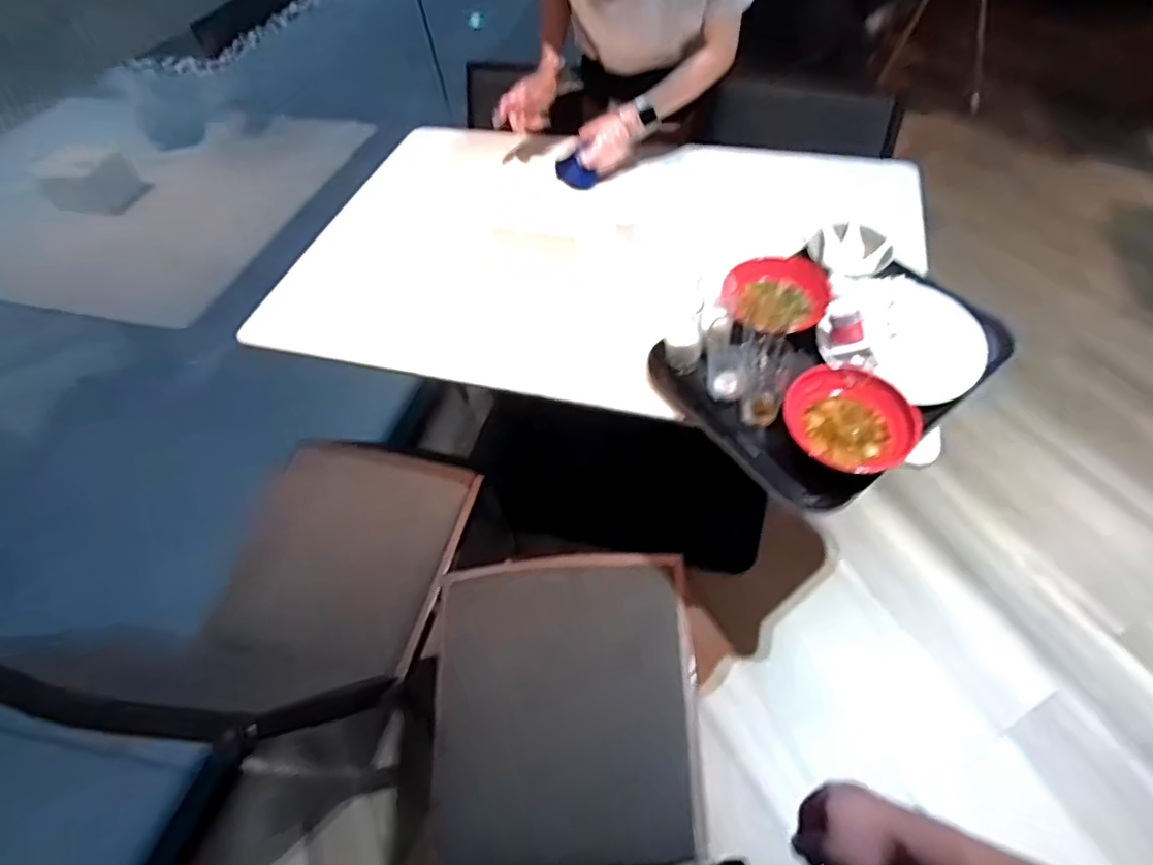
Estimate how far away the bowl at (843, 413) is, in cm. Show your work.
Opposite edges: (781, 417), (921, 417)
Physical size ~ 19.4 cm
Size in the image = 921 - 781 = 140 px
Focal length ~ 610 px
Distance = focal length * physical size / size in the image = 610 * 19.4 / 140 = 84.5 cm
